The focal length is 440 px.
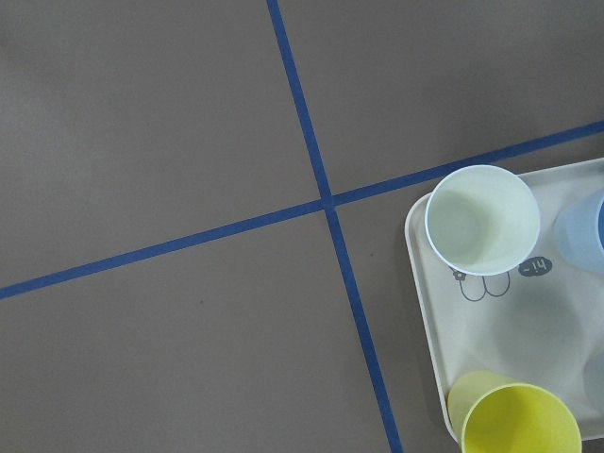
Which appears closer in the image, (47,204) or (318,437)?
(318,437)

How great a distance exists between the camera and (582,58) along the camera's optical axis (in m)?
0.39

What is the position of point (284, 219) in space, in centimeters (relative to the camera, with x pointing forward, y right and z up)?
(39.6, -1.6, 0.9)

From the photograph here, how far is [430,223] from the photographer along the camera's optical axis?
1.253 ft

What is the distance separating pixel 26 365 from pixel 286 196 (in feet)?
0.93

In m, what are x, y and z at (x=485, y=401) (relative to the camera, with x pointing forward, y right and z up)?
(0.362, 0.151, -0.143)

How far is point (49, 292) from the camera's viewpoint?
1.332 ft

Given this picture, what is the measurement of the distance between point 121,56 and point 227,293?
9.87 inches

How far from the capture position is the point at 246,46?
0.41 meters

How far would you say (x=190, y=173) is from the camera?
0.41 metres

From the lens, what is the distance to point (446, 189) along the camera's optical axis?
0.38 meters

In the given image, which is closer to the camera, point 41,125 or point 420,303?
point 420,303

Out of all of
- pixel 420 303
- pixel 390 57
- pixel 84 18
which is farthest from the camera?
pixel 84 18

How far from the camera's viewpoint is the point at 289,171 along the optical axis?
1.313ft

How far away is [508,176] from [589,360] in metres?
0.17

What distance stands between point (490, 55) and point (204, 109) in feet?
0.87

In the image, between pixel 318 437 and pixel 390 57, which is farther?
pixel 390 57

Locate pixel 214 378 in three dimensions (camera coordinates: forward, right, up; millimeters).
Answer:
(388, -77, -132)

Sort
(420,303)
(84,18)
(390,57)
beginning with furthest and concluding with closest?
(84,18)
(390,57)
(420,303)

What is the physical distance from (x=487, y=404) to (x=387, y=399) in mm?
81

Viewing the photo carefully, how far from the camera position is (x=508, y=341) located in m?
0.37

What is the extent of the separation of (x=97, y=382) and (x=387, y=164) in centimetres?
32.7

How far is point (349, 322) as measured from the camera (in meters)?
0.38
